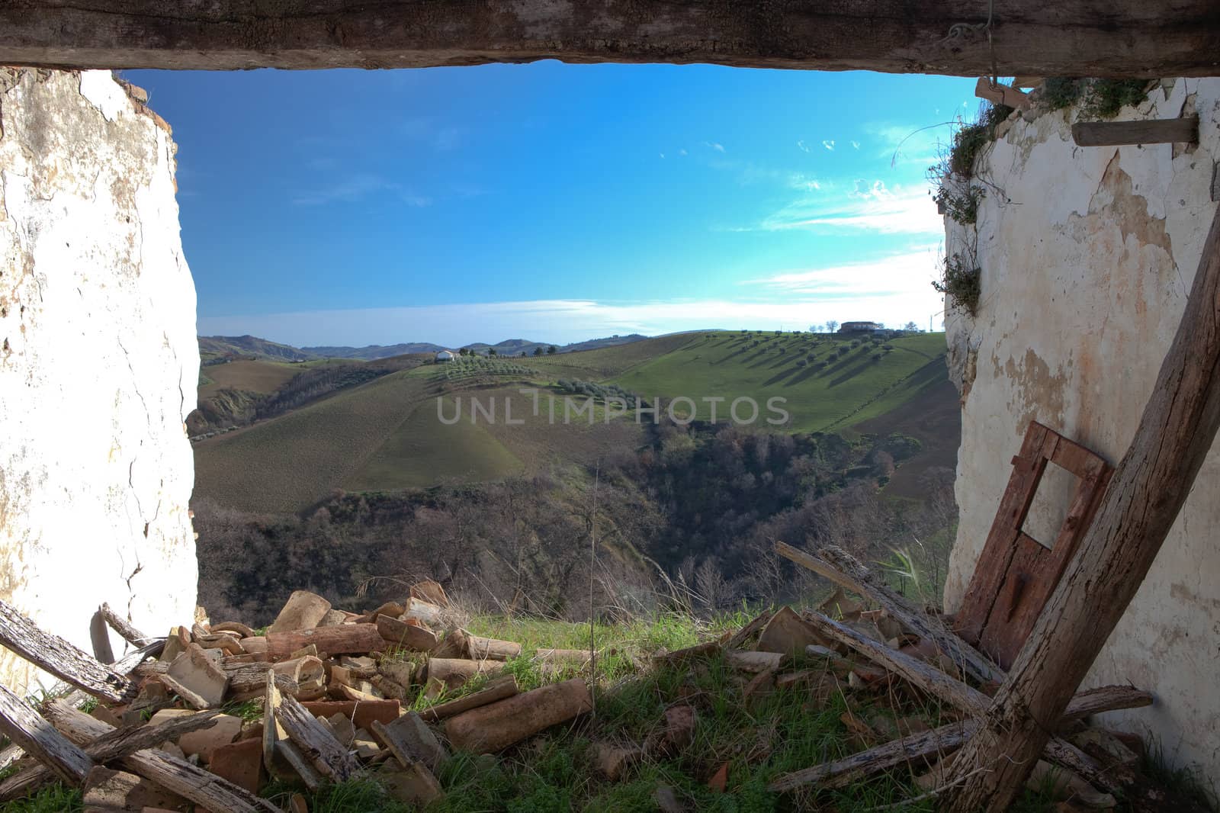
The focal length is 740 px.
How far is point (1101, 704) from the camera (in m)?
2.701
